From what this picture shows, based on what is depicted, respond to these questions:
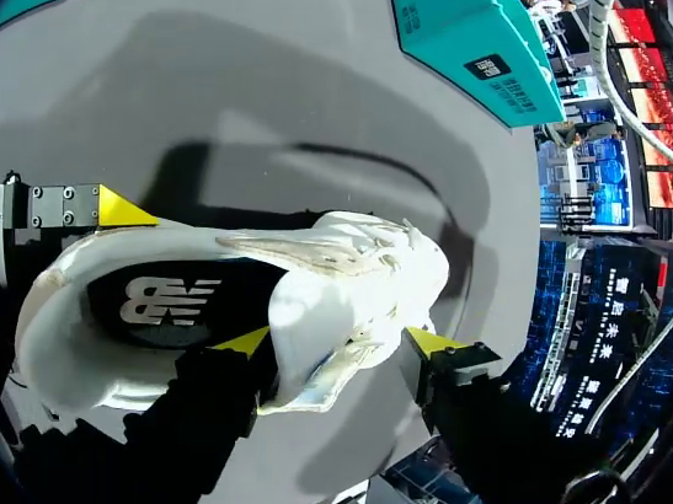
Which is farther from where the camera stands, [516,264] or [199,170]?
[516,264]

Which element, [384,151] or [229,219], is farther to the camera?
[384,151]

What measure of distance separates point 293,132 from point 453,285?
27.5 cm

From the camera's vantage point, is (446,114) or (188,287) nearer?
(188,287)

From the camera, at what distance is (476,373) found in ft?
0.233

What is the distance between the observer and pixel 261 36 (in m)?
0.159

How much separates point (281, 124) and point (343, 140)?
5.9 centimetres

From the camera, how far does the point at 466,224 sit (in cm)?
33.4

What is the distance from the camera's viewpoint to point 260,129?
174 millimetres

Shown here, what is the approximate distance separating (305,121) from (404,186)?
122 mm

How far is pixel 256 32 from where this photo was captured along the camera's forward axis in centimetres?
15.5

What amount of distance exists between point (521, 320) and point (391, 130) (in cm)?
62.3

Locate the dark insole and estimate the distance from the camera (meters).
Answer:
[167,303], 0.118 meters

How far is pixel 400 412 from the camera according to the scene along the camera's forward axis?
0.299m

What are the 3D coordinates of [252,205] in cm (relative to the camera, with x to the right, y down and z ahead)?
(-6.0, -3.3, 17.9)

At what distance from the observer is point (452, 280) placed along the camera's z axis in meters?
0.323

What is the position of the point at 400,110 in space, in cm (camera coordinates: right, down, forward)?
(7.0, -15.3, 24.8)

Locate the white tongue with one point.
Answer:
[340,303]

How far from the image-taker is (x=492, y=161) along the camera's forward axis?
0.377 metres
